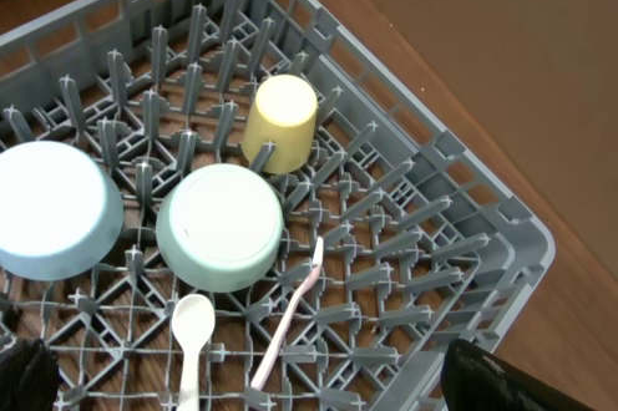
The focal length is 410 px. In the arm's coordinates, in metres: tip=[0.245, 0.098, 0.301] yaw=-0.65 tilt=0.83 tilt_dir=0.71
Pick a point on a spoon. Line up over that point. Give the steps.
Spoon: pixel (192, 354)
Going straight down, the gripper lands at: (174, 364)
Offset right in the image: about 0.013 m
Offset up in the image: about 0.009 m
Image right, in the arm's axes = (cos(yaw), sin(yaw)) = (cos(-0.65), sin(-0.65)) = (0.796, -0.605)
Image up, in the arm's axes = (-sin(yaw), cos(yaw)) = (0.605, 0.796)
Move = offset right * image right + offset up * image up = 0.013 * (0.796, -0.605) + 0.009 * (0.605, 0.796) = (0.016, -0.001) m
Target = tip + move = (0.245, 0.098) + (0.016, -0.001) = (0.261, 0.097) m
Distance to move = sqrt(0.016^2 + (-0.001)^2) = 0.016 m
Lined up already (within 0.02 m)? 0.016 < 0.02, so yes
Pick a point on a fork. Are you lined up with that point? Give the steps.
Fork: pixel (282, 331)
Going straight down, the gripper lands at: (174, 364)
Offset right in the image: about 0.095 m
Offset up in the image: about 0.030 m
Image right, in the arm's axes = (cos(yaw), sin(yaw)) = (cos(-0.65), sin(-0.65)) = (0.796, -0.605)
Image up, in the arm's axes = (-sin(yaw), cos(yaw)) = (0.605, 0.796)
Move = offset right * image right + offset up * image up = 0.095 * (0.796, -0.605) + 0.030 * (0.605, 0.796) = (0.094, -0.034) m
Target = tip + move = (0.245, 0.098) + (0.094, -0.034) = (0.339, 0.064) m
Distance to move = sqrt(0.094^2 + (-0.034)^2) = 0.100 m
Lined up (within 0.02 m)? 0.100 >= 0.02, so no
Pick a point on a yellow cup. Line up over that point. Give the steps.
Yellow cup: pixel (282, 117)
Going straight down, the gripper lands at: (174, 364)
Offset right in the image: about 0.077 m
Offset up in the image: about 0.213 m
Image right, in the arm's axes = (cos(yaw), sin(yaw)) = (cos(-0.65), sin(-0.65)) = (0.796, -0.605)
Image up, in the arm's axes = (-sin(yaw), cos(yaw)) = (0.605, 0.796)
Move = offset right * image right + offset up * image up = 0.077 * (0.796, -0.605) + 0.213 * (0.605, 0.796) = (0.190, 0.123) m
Target = tip + move = (0.245, 0.098) + (0.190, 0.123) = (0.435, 0.221) m
Distance to move = sqrt(0.190^2 + 0.123^2) = 0.226 m
Lined up already (within 0.02 m)? 0.226 >= 0.02, so no
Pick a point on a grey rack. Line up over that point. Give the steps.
Grey rack: pixel (474, 179)
Going straight down, the gripper lands at: (174, 364)
Offset right in the image: about 0.297 m
Offset up in the image: about 0.187 m
Image right, in the arm's axes = (cos(yaw), sin(yaw)) = (cos(-0.65), sin(-0.65)) = (0.796, -0.605)
Image up, in the arm's axes = (-sin(yaw), cos(yaw)) = (0.605, 0.796)
Move = offset right * image right + offset up * image up = 0.297 * (0.796, -0.605) + 0.187 * (0.605, 0.796) = (0.350, -0.031) m
Target = tip + move = (0.245, 0.098) + (0.350, -0.031) = (0.595, 0.067) m
Distance to move = sqrt(0.350^2 + (-0.031)^2) = 0.351 m
Lined up already (within 0.02 m)? 0.351 >= 0.02, so no
